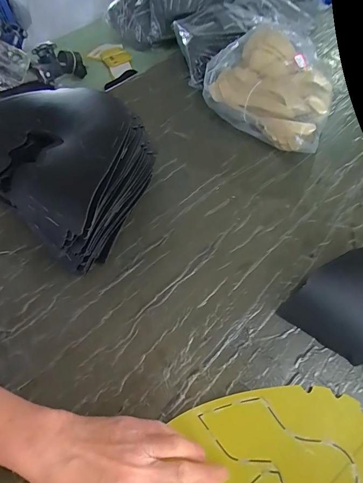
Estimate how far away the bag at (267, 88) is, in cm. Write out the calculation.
Opposite edges: (209, 61), (327, 118)
True span: about 24.2 cm
Span in the image = sqrt((327 - 209)^2 + (118 - 61)^2) = 131 px
Focal length: about 310 px
Depth = focal length * true span / span in the image = 310 * 24.2 / 131 = 57.3 cm
